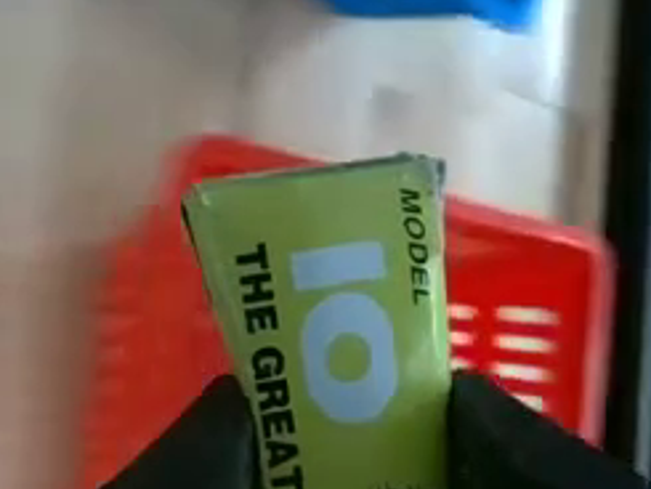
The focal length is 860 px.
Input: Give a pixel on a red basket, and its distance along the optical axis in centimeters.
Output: (527, 362), 21.2 centimetres
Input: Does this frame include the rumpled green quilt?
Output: nope
